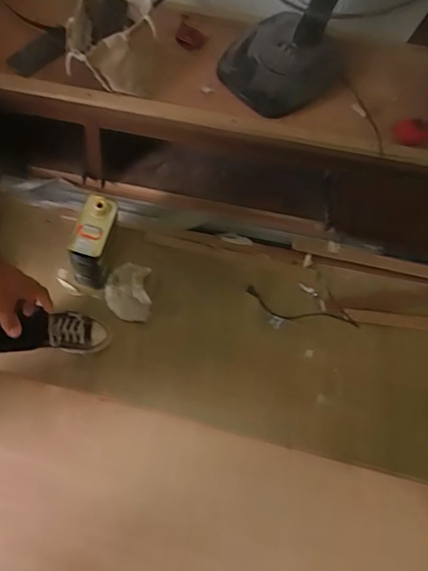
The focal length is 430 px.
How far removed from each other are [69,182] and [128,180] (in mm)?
185

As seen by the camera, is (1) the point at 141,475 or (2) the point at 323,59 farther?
(2) the point at 323,59

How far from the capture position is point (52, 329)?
42.94 inches

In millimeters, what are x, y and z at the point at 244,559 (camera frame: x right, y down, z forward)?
(35, 406, 724)

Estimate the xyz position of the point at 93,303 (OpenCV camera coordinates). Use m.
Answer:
(-0.354, 0.047, 1.224)

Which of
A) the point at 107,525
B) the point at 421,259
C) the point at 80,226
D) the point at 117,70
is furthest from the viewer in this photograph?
the point at 421,259

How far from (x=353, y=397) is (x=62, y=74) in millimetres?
1117

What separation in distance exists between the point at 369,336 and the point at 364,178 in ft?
1.425

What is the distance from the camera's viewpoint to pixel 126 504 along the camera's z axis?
2.351 ft

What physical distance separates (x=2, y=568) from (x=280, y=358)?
2.732ft

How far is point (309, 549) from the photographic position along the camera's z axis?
755 millimetres

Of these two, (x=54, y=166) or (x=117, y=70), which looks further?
(x=54, y=166)

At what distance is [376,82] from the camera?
1089 millimetres

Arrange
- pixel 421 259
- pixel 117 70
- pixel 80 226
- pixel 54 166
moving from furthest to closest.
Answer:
pixel 421 259 > pixel 54 166 > pixel 80 226 > pixel 117 70

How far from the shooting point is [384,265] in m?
1.367

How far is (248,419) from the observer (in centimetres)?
121.8

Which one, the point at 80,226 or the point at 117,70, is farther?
the point at 80,226

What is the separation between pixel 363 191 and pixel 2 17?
1.105 meters

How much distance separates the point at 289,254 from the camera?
1.357 meters

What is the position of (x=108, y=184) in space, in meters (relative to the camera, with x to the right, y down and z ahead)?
(-0.331, -0.319, 1.284)

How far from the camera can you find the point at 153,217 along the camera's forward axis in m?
1.297

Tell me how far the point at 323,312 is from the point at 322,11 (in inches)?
30.46

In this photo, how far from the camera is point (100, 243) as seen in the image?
3.377 ft
